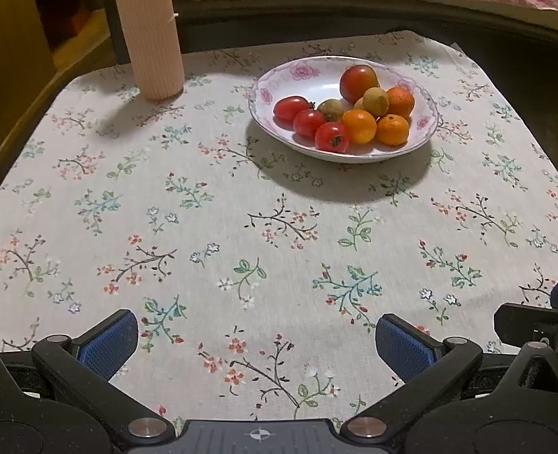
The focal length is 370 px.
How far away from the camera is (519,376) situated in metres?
0.068

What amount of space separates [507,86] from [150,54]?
0.559 m

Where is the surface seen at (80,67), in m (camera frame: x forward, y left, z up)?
(0.837, 0.532, 0.437)

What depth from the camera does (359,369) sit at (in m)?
0.207

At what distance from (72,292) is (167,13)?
0.282 meters

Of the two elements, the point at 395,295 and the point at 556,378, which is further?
the point at 395,295

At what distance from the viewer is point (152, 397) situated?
194 millimetres

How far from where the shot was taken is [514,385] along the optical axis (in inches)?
2.57

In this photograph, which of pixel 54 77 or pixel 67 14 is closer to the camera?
pixel 54 77

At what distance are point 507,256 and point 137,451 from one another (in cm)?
28.5

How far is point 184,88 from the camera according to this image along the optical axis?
0.410 m

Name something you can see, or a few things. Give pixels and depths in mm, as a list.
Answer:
- plate (427, 132): 297 mm
- tall pink cylinder (146, 19): 315 mm

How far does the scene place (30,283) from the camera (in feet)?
0.773

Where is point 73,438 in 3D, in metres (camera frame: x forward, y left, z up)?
(0.050, 0.036, -0.038)

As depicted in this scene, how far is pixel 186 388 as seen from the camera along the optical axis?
0.199 meters

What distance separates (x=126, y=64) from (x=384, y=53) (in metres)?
0.341

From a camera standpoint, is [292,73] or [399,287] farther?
[292,73]

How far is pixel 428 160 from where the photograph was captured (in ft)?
1.047
